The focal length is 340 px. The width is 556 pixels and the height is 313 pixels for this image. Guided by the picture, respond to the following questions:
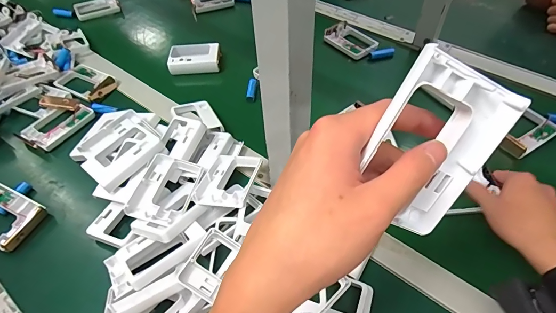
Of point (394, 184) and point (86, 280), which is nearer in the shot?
point (394, 184)

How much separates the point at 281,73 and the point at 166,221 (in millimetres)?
224

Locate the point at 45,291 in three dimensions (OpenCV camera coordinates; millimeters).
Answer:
(-288, 168, 422)

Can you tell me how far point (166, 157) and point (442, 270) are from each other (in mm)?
377

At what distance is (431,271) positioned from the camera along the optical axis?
389 millimetres

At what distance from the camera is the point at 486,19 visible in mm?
806

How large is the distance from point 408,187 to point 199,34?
2.579ft

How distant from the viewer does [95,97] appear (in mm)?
617

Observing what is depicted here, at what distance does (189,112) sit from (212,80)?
123mm

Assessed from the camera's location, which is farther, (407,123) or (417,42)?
(417,42)

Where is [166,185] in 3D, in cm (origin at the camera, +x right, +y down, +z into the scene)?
(-14.8, 3.9, 45.6)

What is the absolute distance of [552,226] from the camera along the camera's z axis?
31.6cm

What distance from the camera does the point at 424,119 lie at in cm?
19.4

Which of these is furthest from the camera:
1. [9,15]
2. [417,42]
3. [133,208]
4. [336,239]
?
[9,15]

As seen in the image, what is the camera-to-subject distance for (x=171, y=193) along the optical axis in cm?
45.7

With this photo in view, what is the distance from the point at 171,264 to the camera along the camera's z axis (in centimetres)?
37.2

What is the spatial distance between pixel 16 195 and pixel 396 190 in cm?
51.5

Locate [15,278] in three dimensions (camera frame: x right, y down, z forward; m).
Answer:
(-0.320, 0.149, 0.417)

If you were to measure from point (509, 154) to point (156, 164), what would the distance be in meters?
0.511

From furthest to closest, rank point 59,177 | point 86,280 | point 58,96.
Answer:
point 58,96
point 59,177
point 86,280

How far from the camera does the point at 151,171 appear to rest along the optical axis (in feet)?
1.447

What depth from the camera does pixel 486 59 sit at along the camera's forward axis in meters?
0.631

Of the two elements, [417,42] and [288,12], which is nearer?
[288,12]
